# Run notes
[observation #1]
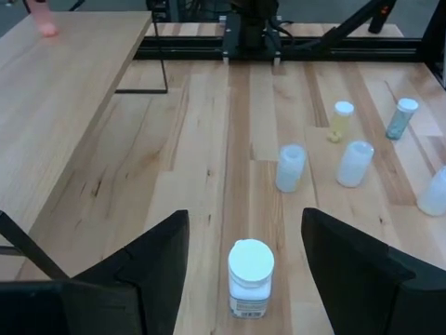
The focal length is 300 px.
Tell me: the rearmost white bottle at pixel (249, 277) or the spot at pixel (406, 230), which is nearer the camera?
rearmost white bottle at pixel (249, 277)
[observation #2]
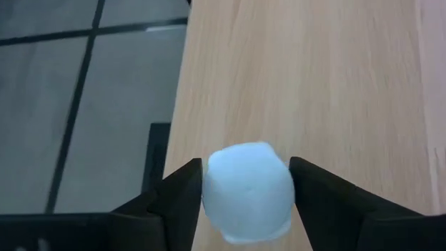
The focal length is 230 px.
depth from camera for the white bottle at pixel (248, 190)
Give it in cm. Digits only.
9.0
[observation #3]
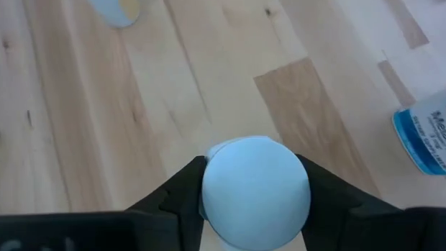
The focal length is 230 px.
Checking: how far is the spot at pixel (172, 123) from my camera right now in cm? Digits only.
18.0
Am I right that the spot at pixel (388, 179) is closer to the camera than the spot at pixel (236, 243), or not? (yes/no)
no
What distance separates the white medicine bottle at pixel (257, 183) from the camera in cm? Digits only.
8.2
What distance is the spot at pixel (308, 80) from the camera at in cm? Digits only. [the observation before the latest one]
18.7
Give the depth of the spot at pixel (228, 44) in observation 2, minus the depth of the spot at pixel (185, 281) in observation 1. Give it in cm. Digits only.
-11.3
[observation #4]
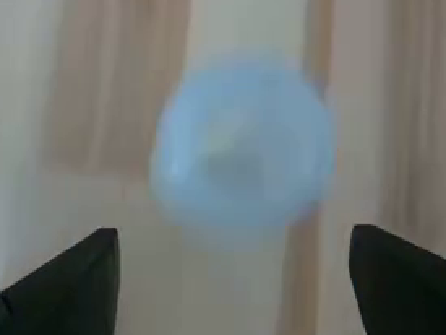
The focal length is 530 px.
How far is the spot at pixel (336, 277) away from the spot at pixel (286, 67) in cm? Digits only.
6.3
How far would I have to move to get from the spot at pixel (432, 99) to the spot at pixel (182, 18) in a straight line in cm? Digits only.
7.9
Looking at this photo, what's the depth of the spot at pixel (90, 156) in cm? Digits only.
14.8
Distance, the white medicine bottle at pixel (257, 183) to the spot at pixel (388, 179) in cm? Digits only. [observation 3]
13.0
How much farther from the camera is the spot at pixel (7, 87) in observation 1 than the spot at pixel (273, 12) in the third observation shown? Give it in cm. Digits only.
13.6
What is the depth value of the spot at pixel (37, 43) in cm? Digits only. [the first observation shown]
40.0
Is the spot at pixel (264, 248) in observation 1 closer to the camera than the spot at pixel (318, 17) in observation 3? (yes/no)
no
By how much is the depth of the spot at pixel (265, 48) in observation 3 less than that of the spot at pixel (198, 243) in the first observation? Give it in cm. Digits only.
17.4
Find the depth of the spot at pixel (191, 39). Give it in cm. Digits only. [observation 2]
23.1
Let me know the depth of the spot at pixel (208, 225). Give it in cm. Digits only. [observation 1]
37.9
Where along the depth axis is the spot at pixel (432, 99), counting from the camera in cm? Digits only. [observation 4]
16.2
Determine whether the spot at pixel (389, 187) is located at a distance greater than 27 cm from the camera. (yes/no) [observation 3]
no
